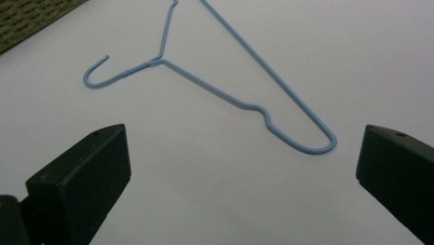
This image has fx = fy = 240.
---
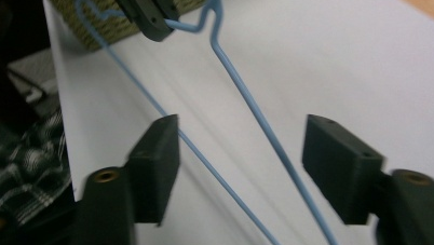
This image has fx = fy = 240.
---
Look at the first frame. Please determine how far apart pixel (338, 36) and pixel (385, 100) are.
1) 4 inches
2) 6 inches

1

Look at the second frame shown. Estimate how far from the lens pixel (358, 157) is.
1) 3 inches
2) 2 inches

1

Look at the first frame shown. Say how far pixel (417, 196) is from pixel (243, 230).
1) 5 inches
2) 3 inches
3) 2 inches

1

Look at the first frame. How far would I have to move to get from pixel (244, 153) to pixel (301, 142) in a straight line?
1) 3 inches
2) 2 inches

2

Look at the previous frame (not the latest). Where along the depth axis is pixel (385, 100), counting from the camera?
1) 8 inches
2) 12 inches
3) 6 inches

1

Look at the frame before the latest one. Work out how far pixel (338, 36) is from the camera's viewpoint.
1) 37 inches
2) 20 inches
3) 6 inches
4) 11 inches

4

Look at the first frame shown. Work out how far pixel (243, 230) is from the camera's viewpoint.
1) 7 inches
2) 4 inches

1

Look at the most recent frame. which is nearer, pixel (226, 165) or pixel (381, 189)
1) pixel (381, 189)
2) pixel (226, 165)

1

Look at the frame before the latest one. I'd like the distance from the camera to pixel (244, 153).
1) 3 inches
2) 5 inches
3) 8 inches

3

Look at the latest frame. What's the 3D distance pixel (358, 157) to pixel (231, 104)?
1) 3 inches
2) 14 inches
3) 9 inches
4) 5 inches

3

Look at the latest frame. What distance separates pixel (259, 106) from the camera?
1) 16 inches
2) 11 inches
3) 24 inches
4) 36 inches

2

